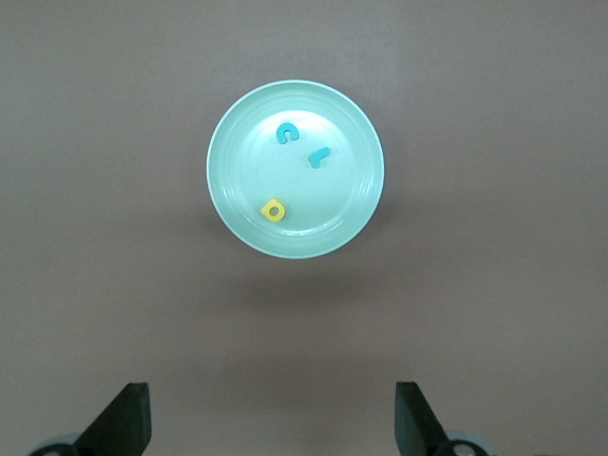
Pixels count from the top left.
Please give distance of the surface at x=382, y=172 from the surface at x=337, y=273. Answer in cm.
The distance of the surface at x=382, y=172 from the surface at x=337, y=273 is about 13.6cm.
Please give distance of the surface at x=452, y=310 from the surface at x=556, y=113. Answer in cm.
The distance of the surface at x=452, y=310 from the surface at x=556, y=113 is about 25.9cm.
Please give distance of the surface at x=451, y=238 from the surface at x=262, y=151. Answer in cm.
The distance of the surface at x=451, y=238 from the surface at x=262, y=151 is about 24.9cm.
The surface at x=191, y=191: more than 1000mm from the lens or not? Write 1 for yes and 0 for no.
0
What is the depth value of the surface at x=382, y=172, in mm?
In this image, the depth of the surface at x=382, y=172 is roughly 463mm.
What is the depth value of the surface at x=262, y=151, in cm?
The surface at x=262, y=151 has a depth from the camera of 47.7cm.
